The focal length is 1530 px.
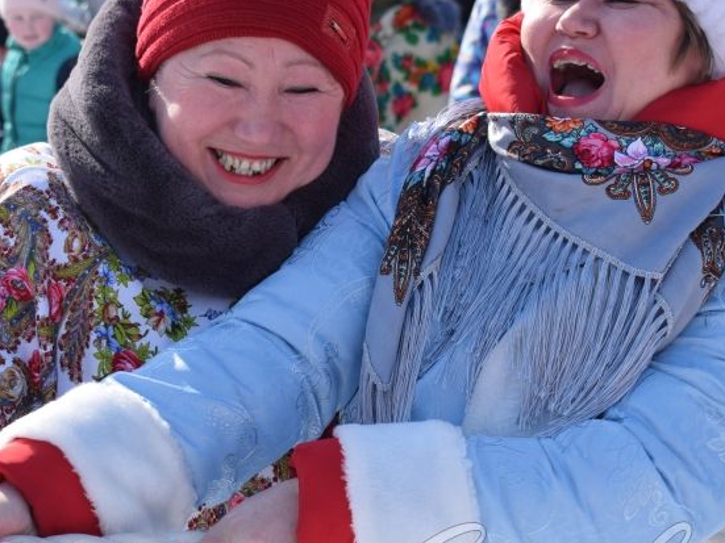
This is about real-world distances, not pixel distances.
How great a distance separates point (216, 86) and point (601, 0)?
466 mm

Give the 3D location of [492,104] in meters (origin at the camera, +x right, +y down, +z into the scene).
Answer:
(0.15, -0.20, 1.83)

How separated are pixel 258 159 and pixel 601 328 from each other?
469 millimetres

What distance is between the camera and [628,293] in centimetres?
167

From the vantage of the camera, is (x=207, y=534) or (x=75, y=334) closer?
(x=207, y=534)

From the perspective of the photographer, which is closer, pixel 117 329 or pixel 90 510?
pixel 90 510

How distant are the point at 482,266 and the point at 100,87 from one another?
1.65 ft

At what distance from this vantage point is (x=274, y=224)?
183 centimetres

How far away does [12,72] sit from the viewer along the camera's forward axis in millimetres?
6738

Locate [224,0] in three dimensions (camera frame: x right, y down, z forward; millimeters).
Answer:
(-162, -318, 1804)

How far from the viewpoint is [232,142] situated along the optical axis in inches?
71.8

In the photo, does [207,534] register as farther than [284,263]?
No

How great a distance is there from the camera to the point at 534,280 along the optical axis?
1.70 metres

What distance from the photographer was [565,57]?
181 cm

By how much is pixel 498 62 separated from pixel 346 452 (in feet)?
1.87

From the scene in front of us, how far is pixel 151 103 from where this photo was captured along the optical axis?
73.7 inches

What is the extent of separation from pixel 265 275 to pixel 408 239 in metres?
0.20

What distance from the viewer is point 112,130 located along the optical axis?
179 cm

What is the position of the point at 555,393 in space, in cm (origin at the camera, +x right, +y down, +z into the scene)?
(21, 13, 168)

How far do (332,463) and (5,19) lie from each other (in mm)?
5568

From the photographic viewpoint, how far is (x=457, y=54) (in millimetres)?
6858
